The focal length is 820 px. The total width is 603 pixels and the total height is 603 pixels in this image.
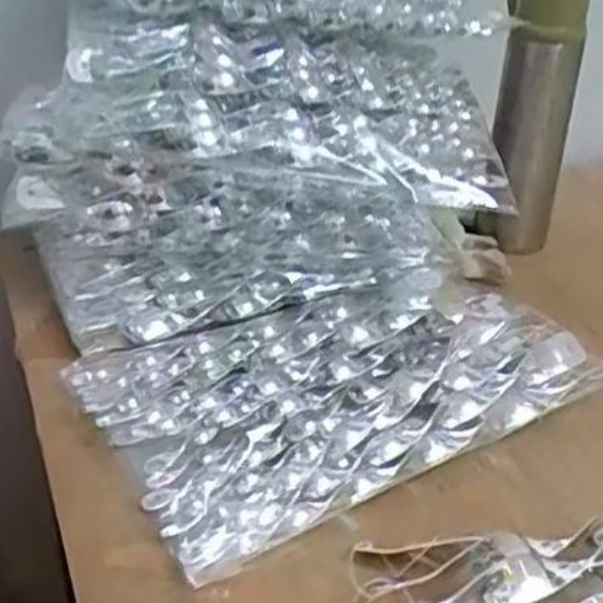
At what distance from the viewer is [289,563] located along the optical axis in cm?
40.9

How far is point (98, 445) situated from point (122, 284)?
145 millimetres

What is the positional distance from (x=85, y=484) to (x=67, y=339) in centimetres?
15.3

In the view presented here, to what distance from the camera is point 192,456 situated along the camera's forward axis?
0.47 metres

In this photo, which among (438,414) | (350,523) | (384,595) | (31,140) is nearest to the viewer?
(384,595)

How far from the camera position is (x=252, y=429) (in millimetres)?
479

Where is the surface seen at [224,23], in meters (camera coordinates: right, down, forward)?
(-0.053, -0.193, 0.572)

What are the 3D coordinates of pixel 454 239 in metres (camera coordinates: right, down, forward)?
(0.133, -0.054, 0.714)

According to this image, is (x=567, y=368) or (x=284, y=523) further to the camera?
(x=567, y=368)

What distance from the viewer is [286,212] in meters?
0.62

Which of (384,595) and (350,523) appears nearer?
(384,595)

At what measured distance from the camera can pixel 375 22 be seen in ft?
1.92

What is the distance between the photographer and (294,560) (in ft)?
1.35

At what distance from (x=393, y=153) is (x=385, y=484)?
0.782 ft

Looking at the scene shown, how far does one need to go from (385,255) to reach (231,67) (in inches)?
7.62

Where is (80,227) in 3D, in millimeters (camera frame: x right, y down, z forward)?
(-164, -55, 608)

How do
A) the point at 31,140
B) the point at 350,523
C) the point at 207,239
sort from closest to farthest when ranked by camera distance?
the point at 350,523 < the point at 31,140 < the point at 207,239

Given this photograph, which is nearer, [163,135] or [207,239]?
[163,135]

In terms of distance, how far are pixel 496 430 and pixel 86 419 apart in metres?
0.25

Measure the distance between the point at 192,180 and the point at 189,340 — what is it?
113mm

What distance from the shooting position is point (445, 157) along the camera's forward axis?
575 millimetres

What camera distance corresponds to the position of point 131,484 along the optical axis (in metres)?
0.46

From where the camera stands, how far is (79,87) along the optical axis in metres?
0.51
